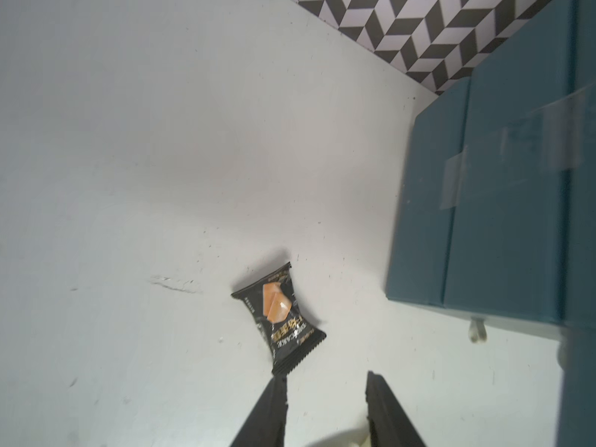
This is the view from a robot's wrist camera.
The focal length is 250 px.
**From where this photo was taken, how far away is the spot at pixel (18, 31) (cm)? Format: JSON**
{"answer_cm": 20.8}

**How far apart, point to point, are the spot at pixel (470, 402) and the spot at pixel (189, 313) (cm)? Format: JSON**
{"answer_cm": 34.7}

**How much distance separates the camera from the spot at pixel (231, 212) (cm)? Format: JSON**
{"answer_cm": 23.8}

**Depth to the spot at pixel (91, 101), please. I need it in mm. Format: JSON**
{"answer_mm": 215}

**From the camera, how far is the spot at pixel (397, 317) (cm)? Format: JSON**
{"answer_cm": 27.7}

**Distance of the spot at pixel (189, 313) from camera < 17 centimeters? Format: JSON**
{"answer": false}

